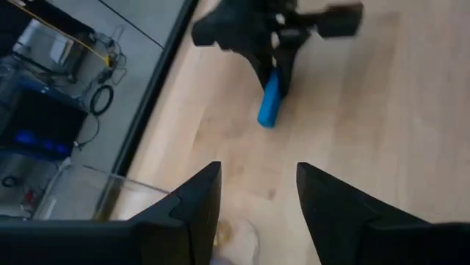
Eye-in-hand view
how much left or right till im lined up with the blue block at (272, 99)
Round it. 3 centimetres right.
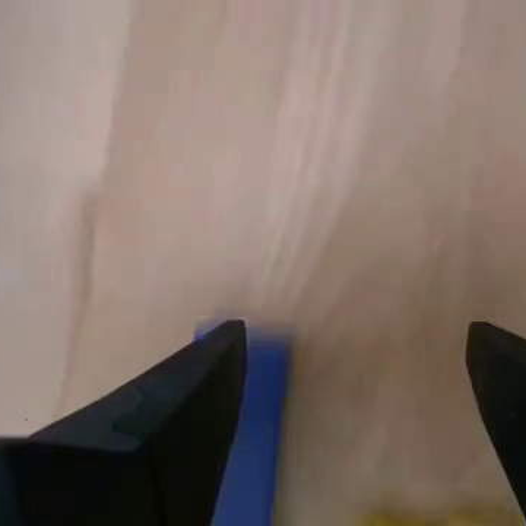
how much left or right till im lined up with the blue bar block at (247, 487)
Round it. 3 centimetres left.
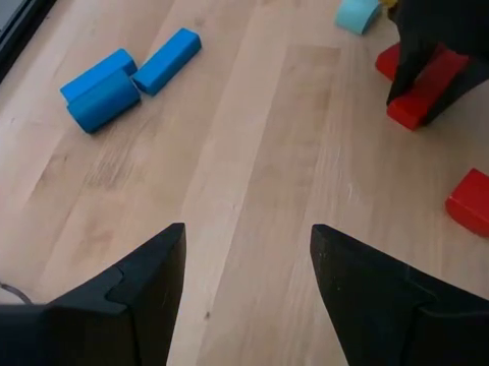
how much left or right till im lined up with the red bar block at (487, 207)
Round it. 16 centimetres right.
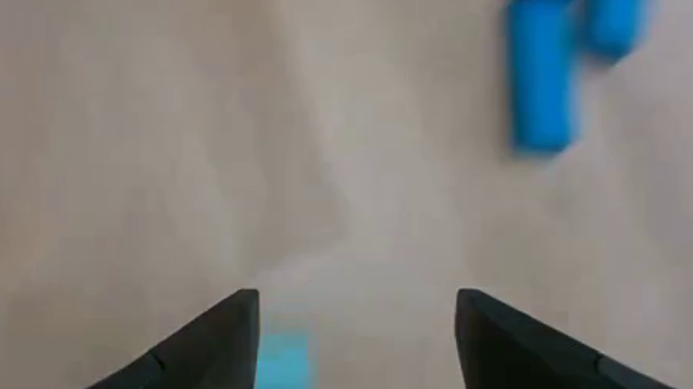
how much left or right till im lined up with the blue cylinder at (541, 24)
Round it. 10 centimetres right.
